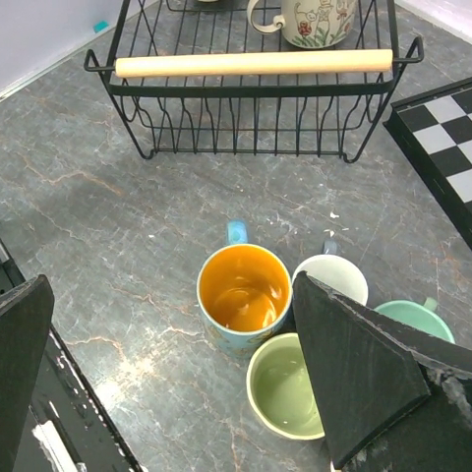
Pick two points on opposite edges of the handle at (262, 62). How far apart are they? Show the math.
Real span ≈ 24.6 cm
Edge pixels: (115, 67), (391, 59)
Span in the image = √((391 - 115)² + (67 - 59)²) = 276 px
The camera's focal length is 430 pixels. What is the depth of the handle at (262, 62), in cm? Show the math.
Depth = focal length · real span / span in the image = 430 · 24.6 / 276 = 38.3 cm
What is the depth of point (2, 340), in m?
0.106
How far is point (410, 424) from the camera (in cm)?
7.6
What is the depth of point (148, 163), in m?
0.596
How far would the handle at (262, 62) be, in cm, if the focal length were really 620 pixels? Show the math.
Depth = focal length · real span / span in the image = 620 · 24.6 / 276 = 55.3 cm
